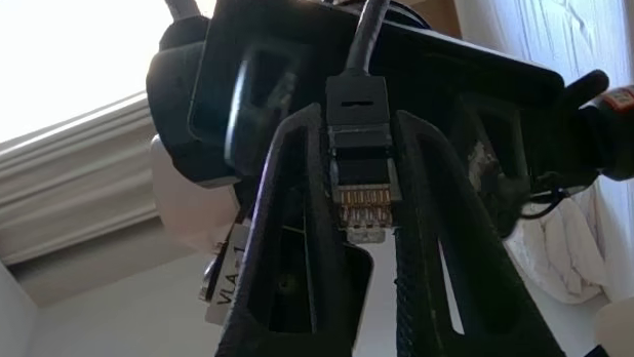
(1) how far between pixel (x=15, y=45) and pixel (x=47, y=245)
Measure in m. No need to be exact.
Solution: 1.1 metres
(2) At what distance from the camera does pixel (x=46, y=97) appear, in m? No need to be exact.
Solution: 3.4 metres
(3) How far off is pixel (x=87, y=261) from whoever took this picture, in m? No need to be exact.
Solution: 3.8 metres
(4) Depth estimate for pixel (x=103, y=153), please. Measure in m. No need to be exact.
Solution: 3.4 metres
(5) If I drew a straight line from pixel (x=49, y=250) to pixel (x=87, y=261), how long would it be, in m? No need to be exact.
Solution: 0.2 metres
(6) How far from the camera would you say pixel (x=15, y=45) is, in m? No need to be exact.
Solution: 3.2 metres
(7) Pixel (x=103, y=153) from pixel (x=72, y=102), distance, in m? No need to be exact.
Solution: 0.3 metres
